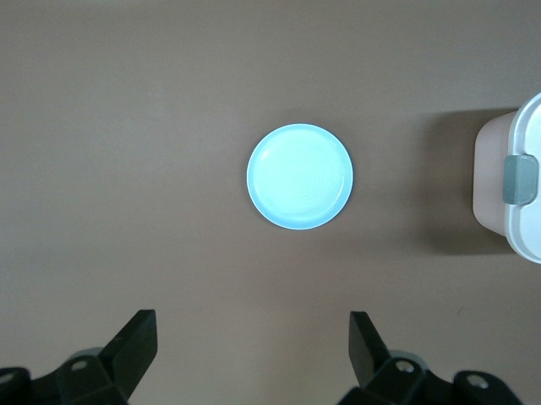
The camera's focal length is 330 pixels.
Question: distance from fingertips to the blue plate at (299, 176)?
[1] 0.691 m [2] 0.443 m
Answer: 2

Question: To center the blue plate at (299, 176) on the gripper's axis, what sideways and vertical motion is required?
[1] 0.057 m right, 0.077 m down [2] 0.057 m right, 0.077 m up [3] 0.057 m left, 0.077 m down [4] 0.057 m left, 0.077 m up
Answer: 2

